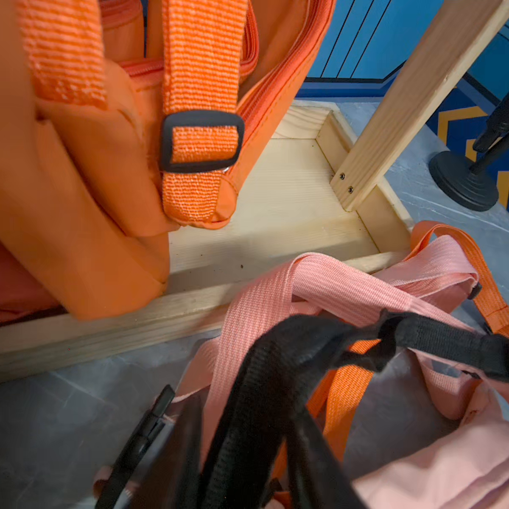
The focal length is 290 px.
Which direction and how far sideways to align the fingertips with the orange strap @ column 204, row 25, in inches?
0.5 in left.
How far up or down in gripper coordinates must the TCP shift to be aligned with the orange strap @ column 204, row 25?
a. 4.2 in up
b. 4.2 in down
a. 4.2 in up
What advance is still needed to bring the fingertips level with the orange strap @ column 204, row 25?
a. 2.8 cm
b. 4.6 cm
b. 4.6 cm
